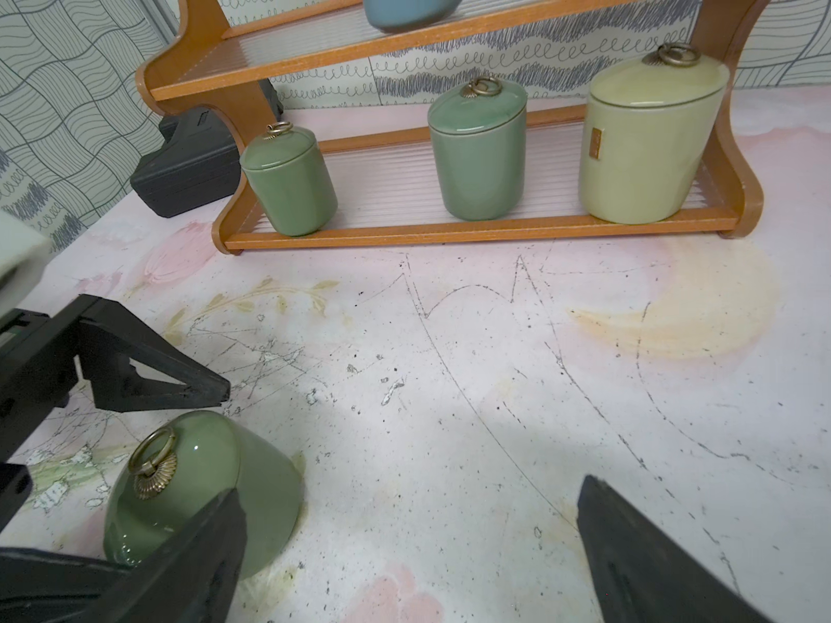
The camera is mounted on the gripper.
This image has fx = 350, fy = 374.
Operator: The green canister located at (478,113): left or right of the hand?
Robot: right
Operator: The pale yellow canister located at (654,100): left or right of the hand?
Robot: right
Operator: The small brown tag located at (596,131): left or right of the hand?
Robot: right
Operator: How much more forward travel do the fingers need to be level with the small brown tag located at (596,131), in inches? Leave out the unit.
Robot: 8.3
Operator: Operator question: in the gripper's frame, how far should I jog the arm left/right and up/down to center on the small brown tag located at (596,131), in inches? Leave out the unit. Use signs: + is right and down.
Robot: (5.1, -3.1)
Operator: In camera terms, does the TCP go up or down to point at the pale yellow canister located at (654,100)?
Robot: up
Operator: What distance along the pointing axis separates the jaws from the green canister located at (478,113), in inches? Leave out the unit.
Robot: 9.2
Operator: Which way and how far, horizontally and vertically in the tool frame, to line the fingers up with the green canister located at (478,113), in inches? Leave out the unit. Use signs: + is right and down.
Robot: (1.9, -3.6)
